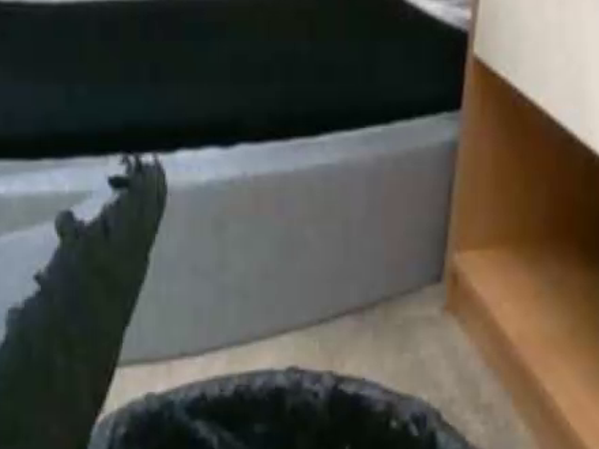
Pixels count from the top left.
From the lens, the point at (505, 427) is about 28.6 in away.
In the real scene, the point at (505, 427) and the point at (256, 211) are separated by 13.2 in, point to point.
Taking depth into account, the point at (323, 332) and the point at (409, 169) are 7.5 in apart.
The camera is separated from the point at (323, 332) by 33.4 in.
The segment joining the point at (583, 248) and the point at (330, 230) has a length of 13.8 in.
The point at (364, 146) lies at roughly 31.6 in from the camera.
